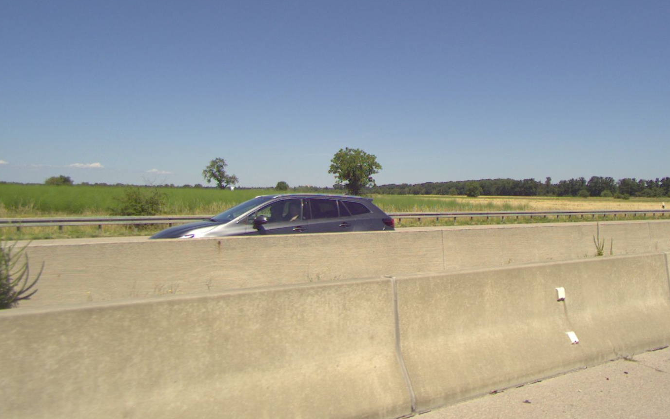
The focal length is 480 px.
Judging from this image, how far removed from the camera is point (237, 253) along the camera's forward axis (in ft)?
16.9

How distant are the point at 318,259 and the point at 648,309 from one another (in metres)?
3.47

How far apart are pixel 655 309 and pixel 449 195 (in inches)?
1822

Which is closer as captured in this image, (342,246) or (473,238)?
(342,246)

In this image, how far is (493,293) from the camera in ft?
12.6

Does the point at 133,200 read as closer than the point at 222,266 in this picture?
No

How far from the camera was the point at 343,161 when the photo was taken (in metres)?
68.5

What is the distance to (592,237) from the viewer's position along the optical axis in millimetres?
7896

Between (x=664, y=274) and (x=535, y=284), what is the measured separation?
6.61 feet

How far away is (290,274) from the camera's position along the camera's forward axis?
5379 mm

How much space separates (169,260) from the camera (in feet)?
15.8

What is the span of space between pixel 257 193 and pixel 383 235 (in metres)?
31.5

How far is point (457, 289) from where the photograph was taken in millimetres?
3649

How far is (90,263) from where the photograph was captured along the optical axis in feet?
14.8

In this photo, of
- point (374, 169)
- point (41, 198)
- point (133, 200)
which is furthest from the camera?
point (374, 169)

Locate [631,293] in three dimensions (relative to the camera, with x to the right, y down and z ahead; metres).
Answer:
(2.99, 0.81, 4.74)

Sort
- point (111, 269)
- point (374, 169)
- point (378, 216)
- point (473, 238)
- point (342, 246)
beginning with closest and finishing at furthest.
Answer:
point (111, 269)
point (342, 246)
point (473, 238)
point (378, 216)
point (374, 169)

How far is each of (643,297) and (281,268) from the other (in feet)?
12.4

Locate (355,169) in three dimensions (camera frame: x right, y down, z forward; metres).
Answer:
(2.98, -5.46, 67.87)

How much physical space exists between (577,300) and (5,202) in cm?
2988

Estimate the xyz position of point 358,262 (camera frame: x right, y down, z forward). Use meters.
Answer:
(0.29, 0.60, 5.80)

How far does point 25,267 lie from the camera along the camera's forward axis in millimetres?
4255

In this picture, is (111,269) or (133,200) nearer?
(111,269)
